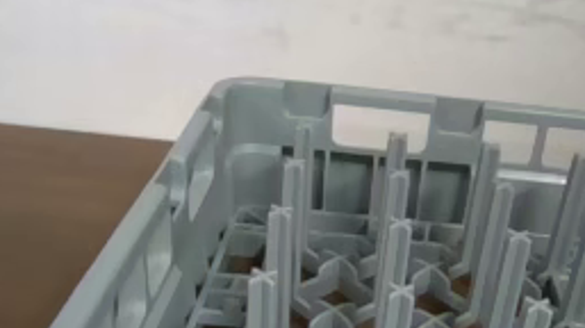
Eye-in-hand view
[request] Of the two, the surface at (310, 39) and the surface at (472, 108), which one is farther back?
[reply] the surface at (310, 39)
[request] Find the depth of the surface at (572, 69). (in mm) Roughly is fine.
[reply] about 619 mm
[request] Please estimate how far the surface at (85, 26) lies from the surface at (472, 108). (in mm) Roughly is fine.
[reply] about 336 mm
[request] Farther one, the surface at (458, 315) or the surface at (85, 26)?
[reply] the surface at (85, 26)
